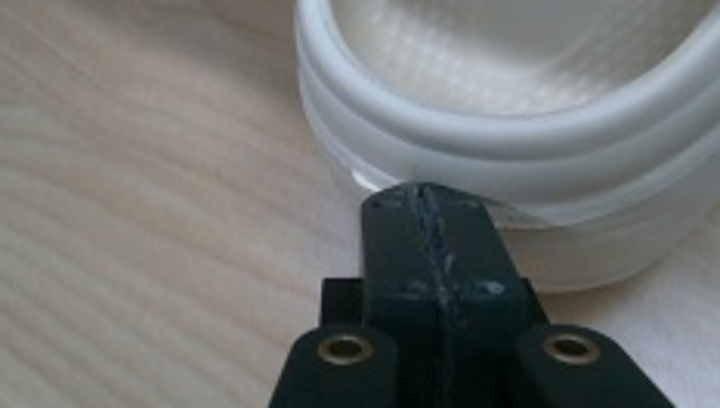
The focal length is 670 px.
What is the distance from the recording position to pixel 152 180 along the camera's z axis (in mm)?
181

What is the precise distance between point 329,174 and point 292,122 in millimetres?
20

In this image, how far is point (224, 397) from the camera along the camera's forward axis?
15.2cm

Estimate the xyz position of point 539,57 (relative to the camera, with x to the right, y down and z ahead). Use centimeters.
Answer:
(3.8, -3.1, 14.1)

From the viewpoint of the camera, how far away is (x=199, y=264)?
0.550 feet

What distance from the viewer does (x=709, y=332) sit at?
136 millimetres

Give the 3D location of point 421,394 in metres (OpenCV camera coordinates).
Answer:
(0.007, 0.023, 0.081)

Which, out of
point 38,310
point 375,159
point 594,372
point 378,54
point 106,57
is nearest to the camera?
point 594,372

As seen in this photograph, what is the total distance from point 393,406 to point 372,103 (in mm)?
55

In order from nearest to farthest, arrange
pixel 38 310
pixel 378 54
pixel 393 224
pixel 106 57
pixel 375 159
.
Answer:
pixel 393 224, pixel 375 159, pixel 378 54, pixel 38 310, pixel 106 57

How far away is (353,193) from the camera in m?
0.145

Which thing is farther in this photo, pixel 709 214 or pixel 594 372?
pixel 709 214

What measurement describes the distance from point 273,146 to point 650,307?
0.324 feet

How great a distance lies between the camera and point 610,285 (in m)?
0.144

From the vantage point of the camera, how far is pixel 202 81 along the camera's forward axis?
19.2cm

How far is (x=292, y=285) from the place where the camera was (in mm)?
160

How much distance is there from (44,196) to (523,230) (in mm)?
138

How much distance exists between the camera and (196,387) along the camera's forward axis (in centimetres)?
15.5

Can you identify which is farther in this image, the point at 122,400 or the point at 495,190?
the point at 122,400

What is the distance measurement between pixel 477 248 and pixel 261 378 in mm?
83

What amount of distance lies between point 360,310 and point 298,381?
0.079ft

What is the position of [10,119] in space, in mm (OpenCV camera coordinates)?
(-105, -26, 202)

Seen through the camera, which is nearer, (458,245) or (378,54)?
(458,245)
